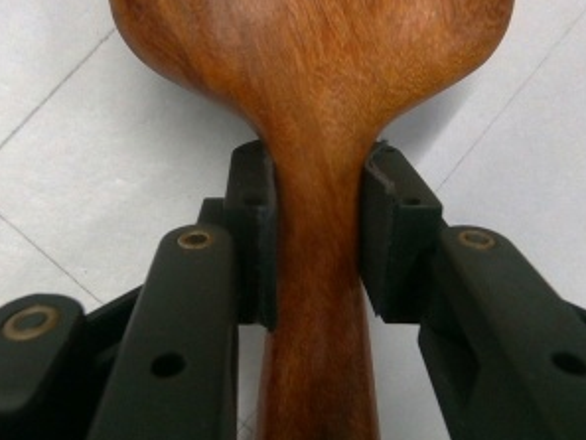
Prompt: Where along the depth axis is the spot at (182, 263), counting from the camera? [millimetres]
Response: Somewhere near 72 mm.

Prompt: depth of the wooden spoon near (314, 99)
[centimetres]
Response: 8.6 cm from the camera.

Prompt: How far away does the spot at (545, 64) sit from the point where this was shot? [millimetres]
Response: 121 mm from the camera.

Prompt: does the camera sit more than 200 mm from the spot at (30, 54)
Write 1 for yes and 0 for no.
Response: 0

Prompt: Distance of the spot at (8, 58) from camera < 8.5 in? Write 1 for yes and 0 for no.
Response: 1

